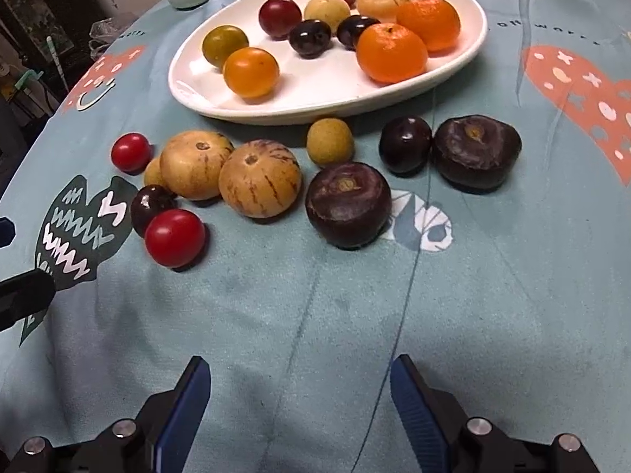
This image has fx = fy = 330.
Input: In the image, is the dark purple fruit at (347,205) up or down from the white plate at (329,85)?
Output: down
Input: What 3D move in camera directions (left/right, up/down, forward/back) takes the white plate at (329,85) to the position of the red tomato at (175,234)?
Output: left by 82 millimeters, down by 107 millimeters, back by 37 millimeters
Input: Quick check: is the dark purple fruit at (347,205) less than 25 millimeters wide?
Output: nope
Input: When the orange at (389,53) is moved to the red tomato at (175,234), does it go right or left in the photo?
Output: left
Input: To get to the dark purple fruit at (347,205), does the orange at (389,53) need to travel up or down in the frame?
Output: down
